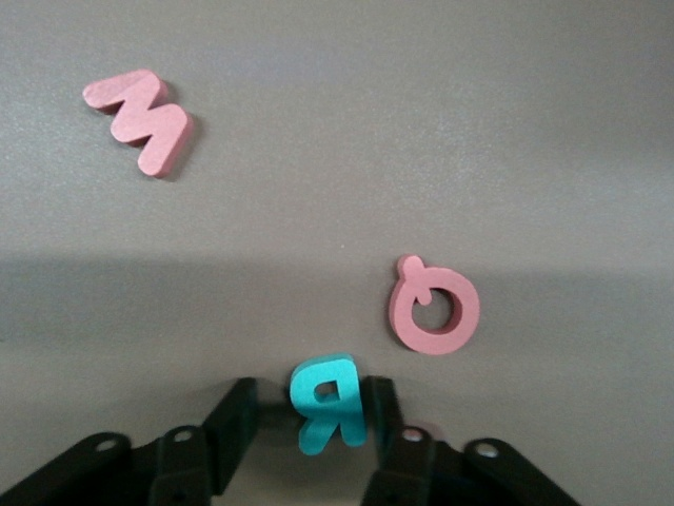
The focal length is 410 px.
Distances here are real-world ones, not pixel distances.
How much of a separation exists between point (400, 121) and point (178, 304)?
4.11 inches

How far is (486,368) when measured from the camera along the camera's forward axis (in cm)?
15.9

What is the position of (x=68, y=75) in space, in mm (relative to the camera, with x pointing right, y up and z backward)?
(-93, 62, -138)

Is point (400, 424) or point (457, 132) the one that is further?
point (457, 132)

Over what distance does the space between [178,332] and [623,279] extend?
0.566ft

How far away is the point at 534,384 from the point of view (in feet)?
0.528

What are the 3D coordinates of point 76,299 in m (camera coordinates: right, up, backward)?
(-0.095, -0.015, -0.145)

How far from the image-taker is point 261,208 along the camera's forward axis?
5.80 inches

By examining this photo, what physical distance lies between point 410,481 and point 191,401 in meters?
0.094

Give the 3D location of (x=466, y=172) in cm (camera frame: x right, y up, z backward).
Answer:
(4.7, 3.2, -15.1)

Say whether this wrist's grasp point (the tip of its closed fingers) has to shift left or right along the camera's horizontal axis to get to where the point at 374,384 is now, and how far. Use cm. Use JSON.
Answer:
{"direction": "right", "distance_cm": 2.3}

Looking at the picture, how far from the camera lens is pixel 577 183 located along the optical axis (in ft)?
0.508

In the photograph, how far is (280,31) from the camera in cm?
14.2

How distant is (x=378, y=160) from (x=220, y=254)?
67mm

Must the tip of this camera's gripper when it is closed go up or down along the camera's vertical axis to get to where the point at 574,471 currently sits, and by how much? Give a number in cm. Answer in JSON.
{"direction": "down", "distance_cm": 2.5}

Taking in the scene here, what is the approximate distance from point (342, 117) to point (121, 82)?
7.4cm

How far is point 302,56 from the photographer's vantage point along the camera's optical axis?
0.143 meters

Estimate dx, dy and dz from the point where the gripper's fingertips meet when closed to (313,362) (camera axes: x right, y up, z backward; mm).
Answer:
(0, 24, 14)

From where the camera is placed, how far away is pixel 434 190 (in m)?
0.151

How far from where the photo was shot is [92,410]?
0.149 meters

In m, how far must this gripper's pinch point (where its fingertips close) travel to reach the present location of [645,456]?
0.137

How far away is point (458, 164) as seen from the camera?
0.495 feet

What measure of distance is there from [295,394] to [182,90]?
11.4 centimetres

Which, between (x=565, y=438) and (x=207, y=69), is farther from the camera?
(x=565, y=438)
